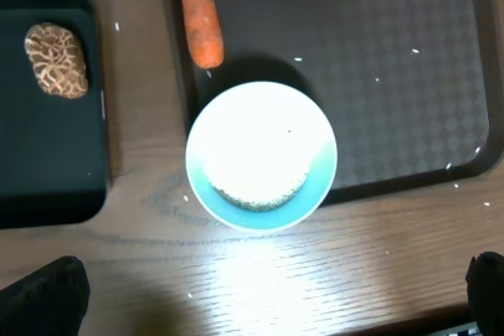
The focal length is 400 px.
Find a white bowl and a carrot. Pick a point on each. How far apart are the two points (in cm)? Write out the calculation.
White bowl: at (263, 114), depth: about 34.9 cm
Carrot: at (202, 25), depth: about 32.9 cm
Offset across the image: about 8.7 cm
Depth offset = 34.9 - 32.9 = 2.0 cm
Total distance = sqrt(offset across the image^2 + depth offset^2) = sqrt(8.7^2 + 2.0^2) = 8.9 cm
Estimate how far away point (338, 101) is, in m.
0.37
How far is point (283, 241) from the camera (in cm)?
37.5
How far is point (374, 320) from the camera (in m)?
0.39
